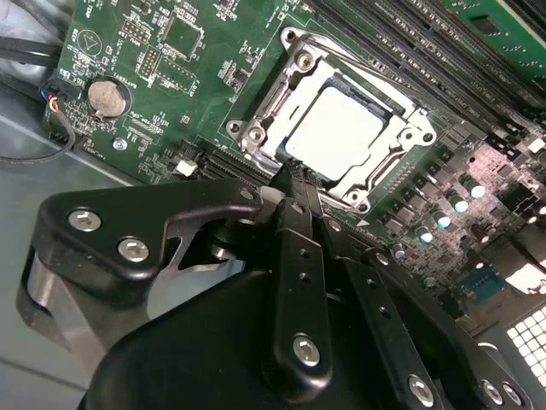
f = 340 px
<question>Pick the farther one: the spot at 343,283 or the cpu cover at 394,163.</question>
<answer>the cpu cover at 394,163</answer>
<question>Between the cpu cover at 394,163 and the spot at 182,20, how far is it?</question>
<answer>about 0.136 metres</answer>
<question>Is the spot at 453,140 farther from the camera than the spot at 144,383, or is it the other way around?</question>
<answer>the spot at 453,140</answer>
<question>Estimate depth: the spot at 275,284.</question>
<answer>about 0.078 metres</answer>
